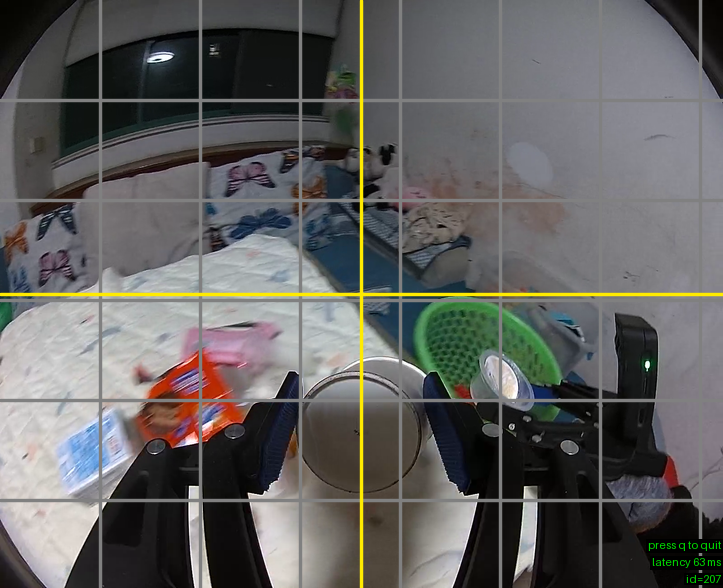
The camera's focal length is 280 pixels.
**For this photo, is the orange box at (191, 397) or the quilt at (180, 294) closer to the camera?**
the orange box

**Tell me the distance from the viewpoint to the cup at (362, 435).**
around 0.094 metres

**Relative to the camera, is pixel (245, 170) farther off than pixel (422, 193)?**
no

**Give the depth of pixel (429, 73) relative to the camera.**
around 0.948 metres

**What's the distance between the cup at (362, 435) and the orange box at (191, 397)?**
around 0.187 metres

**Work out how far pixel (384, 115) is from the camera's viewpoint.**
around 1.277 metres

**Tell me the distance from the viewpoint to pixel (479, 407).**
around 0.203 metres

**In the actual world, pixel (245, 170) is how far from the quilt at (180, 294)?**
around 0.797 metres

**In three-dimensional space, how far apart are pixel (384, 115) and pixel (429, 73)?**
around 0.384 metres

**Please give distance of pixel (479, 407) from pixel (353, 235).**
around 1.308 metres

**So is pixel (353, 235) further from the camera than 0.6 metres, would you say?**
yes

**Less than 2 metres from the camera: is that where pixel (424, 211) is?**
yes

